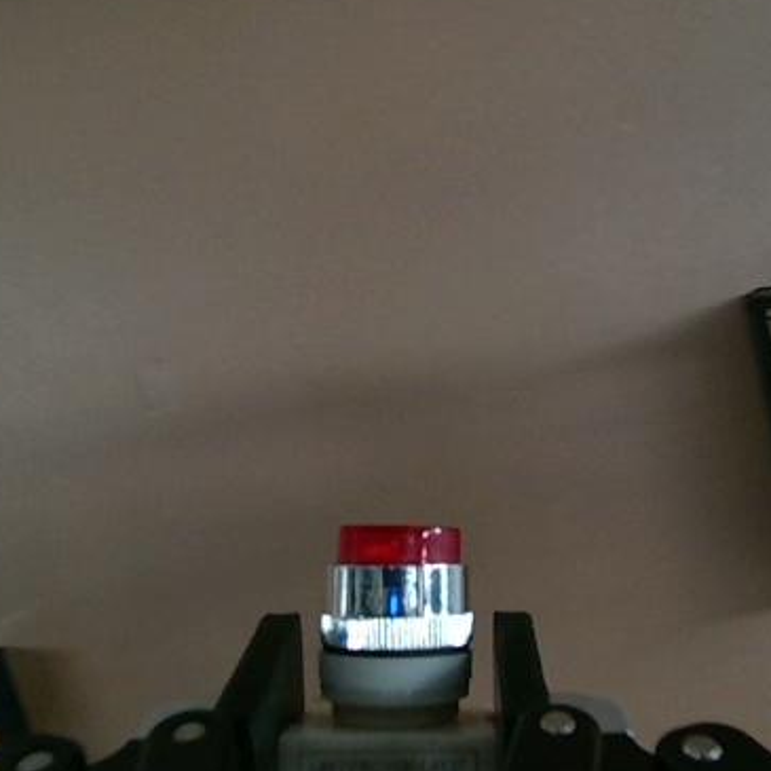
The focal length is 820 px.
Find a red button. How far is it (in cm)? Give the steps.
Pixel: (364, 546)
Edges: (339, 544), (459, 544)
Size in the image = 459 - 339 = 120 px
Physical size: about 2.3 cm
Distance = focal length * physical size / size in the image = 820 * 2.3 / 120 = 15.7 cm
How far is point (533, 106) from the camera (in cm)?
45.9
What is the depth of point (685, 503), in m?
0.469
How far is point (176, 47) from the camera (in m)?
0.472
